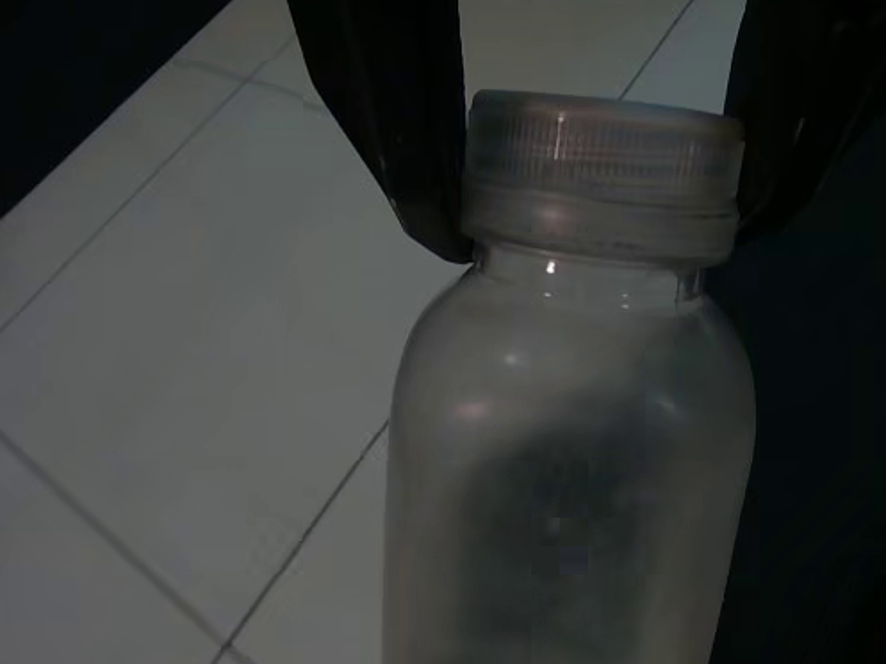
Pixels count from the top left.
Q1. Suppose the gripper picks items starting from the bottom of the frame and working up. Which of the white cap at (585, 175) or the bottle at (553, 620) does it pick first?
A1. the bottle

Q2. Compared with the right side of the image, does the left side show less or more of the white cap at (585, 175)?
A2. less

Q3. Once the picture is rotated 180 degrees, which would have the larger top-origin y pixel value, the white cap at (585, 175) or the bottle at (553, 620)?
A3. the white cap

